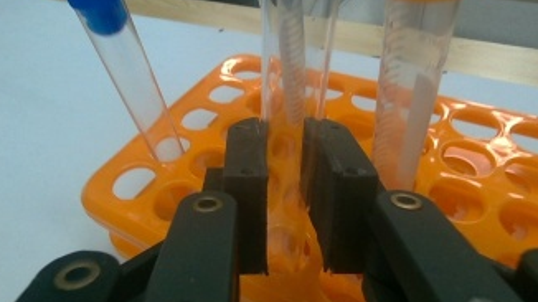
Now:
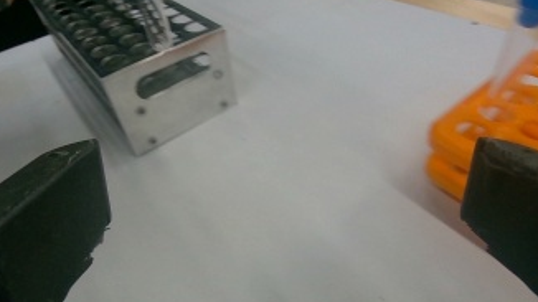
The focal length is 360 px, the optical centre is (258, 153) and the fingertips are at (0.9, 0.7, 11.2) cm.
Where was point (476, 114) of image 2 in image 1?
[146, 158]
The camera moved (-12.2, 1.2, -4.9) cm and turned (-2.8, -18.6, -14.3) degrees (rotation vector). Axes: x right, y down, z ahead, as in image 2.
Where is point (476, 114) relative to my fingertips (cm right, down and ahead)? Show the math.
Match in image 1: (146, 158)
Lens distortion: small
Without the rotation = (146, 158) rotated by (2.8, 18.6, 14.3) degrees = (269, 128)
Shift in x = 269 - 476 = -207 px
Pixels from centre = 269 - 258 = 11 px
Depth = (focal length · move right - pixels from centre · move ahead) / shift = (360 · (-12.2) - 11 · (-4.9)) / (-207) = (-4392 - (-53.9)) / (-207) = -4338.1 / (-207) = 21.0 cm
Right of the camera = (x - centre x) · depth / focal length = (476 - 258) · 21.0 / 360 = 12.7 cm
Down from the camera = (y - centre y) · depth / focal length = (114 - 153) · 21.0 / 360 = -2.3 cm
From the fingertips = (right, down, depth) - fingertips = (12.7, -2.3, 21.0) - (0.9, 0.7, 11.2) = (11.8, -3.0, 9.8) cm
Is that point where the fingertips would close? no
